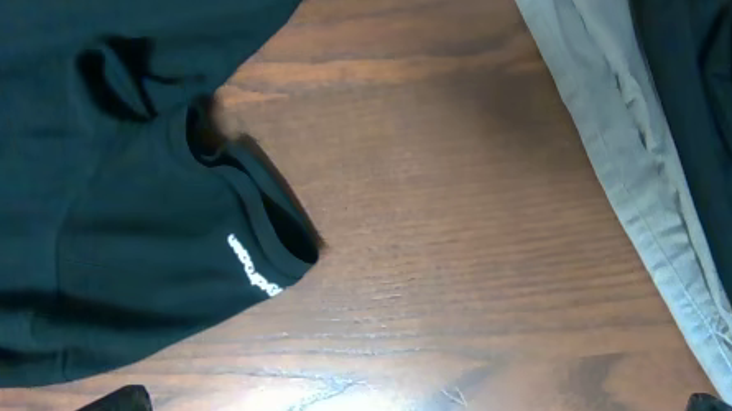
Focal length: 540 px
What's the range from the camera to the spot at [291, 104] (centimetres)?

Depth: 34.9 cm.

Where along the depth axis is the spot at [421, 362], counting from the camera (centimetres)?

Around 31.5 cm.

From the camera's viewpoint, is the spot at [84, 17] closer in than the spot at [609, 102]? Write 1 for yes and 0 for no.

0

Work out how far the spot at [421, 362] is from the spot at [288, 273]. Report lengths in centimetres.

Around 9.7 cm, point to point.

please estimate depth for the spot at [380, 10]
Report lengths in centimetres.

It's 35.1 cm away.

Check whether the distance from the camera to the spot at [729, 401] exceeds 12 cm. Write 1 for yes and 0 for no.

1

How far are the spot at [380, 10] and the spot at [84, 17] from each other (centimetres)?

Close to 19.6 cm.

